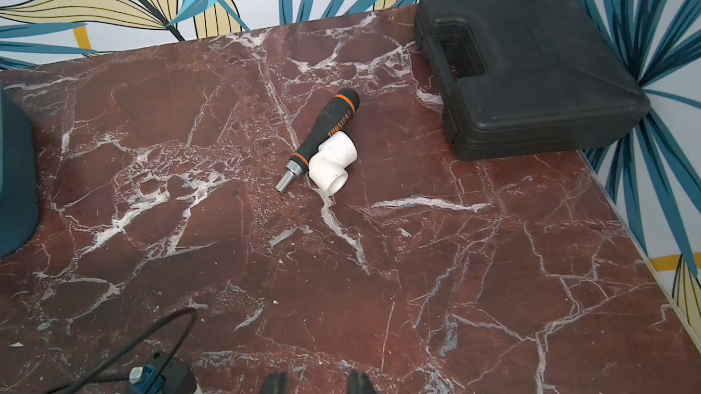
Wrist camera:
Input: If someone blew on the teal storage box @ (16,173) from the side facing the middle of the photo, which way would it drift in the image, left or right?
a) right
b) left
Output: b)
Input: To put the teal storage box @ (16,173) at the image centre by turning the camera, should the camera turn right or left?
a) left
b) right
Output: a)
